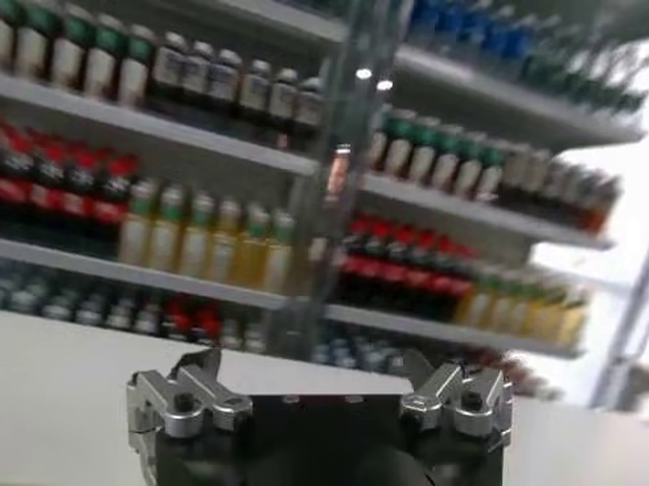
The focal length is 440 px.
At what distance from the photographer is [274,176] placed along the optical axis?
1447 millimetres

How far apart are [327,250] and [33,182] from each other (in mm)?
698

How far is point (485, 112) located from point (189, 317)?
1.133 meters

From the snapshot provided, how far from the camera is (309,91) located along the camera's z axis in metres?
1.127

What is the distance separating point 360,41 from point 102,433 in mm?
964

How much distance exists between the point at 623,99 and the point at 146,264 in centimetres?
149.4

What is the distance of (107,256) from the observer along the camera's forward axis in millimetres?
1017

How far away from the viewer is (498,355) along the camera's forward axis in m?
1.547

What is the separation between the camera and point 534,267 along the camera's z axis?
1.599 metres

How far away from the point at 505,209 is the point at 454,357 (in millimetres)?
526

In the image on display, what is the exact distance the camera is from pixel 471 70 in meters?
1.217

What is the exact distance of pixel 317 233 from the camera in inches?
41.26

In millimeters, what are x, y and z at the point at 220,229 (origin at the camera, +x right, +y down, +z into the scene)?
(-266, -35, 1089)

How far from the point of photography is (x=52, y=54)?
95.3 centimetres

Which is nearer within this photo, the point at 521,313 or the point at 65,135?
the point at 65,135

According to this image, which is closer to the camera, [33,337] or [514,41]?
[33,337]

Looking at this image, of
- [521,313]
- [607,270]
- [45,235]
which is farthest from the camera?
[607,270]

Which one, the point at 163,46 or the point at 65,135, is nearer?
the point at 163,46

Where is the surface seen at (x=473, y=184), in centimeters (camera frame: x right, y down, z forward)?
(43.0, -17.0, 131.2)

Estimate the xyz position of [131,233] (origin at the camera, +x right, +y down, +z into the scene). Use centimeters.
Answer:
(-46.8, -2.4, 101.7)

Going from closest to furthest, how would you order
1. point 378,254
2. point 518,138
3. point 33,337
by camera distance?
point 33,337
point 378,254
point 518,138

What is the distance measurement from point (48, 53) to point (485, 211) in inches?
46.40

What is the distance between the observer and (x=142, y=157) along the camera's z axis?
1291 mm
